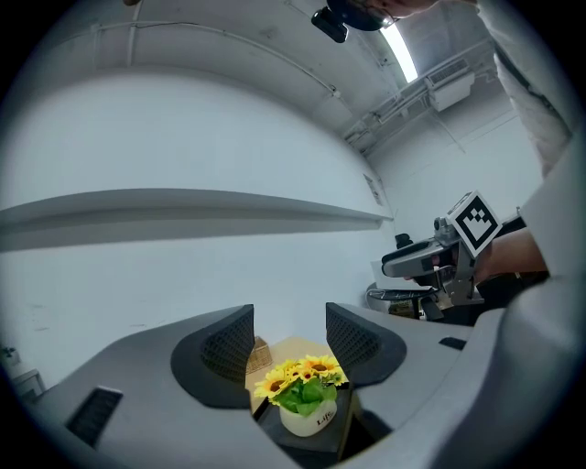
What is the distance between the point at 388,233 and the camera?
210.7 centimetres

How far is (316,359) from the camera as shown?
0.831ft

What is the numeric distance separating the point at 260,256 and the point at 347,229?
990 mm

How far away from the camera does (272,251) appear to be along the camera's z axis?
2.561 ft

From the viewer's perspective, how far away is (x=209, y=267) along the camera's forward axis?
1.836 feet

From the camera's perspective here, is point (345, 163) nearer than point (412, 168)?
Yes

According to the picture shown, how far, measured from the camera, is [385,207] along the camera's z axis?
86.26 inches

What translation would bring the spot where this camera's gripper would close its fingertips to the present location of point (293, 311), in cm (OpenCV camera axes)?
(0.0, 38.2, 61.4)

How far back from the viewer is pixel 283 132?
1.03 meters

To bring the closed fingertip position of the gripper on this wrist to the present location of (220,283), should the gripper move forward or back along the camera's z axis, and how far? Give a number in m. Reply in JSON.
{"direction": "forward", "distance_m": 0.455}

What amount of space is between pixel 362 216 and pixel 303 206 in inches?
39.39

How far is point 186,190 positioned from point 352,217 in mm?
1538

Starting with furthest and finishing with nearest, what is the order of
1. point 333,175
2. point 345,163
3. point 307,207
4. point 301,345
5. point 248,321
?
point 345,163
point 333,175
point 307,207
point 301,345
point 248,321

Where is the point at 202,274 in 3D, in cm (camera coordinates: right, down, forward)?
(-39.1, 17.2, 53.4)

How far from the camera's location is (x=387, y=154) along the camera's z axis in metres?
2.35

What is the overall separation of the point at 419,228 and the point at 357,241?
1770 millimetres

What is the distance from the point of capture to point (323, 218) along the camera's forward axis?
1.17 meters

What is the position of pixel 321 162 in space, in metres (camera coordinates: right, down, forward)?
(0.285, -0.697, 1.216)

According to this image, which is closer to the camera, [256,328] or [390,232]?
[256,328]

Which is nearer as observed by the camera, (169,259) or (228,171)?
(169,259)

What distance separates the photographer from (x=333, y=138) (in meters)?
1.81

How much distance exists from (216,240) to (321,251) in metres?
0.72

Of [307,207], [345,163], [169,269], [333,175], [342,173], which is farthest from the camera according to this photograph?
[345,163]

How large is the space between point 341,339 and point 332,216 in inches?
50.10

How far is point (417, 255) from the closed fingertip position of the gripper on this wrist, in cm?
17.2

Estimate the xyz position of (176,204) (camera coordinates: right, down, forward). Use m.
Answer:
(-0.529, -0.140, 0.516)

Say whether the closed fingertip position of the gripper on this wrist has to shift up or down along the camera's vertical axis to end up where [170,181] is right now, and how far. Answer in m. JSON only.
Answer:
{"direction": "up", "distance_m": 0.265}
